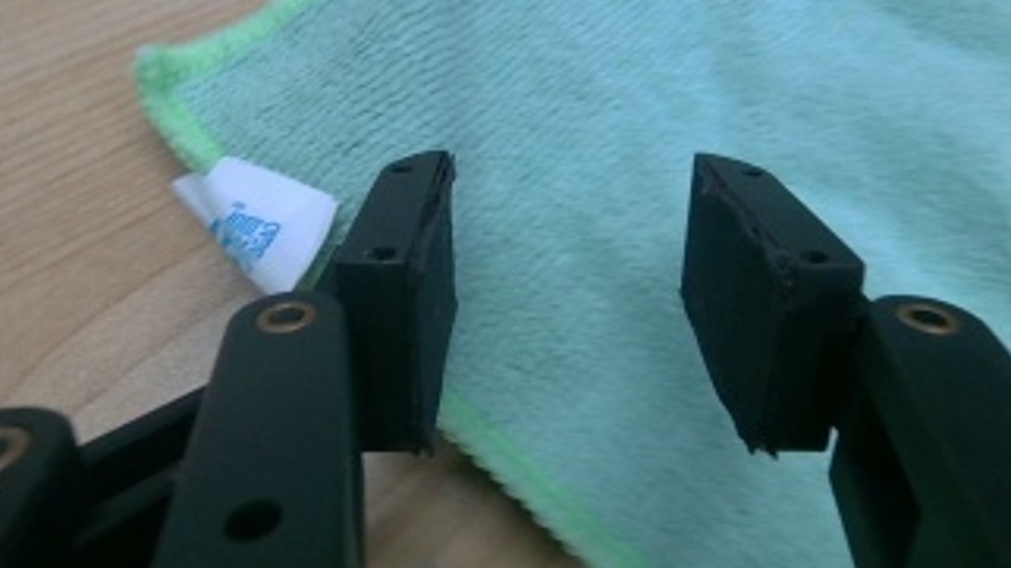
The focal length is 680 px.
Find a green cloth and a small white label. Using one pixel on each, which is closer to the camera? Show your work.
Green cloth: pixel (880, 17), depth ≈ 16.0 cm
Small white label: pixel (265, 214), depth ≈ 10.0 cm
Comparison: 10.0 < 16.0
Closer to the camera: small white label
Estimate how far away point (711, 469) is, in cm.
9.8
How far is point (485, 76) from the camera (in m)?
0.124
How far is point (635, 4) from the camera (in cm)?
14.4
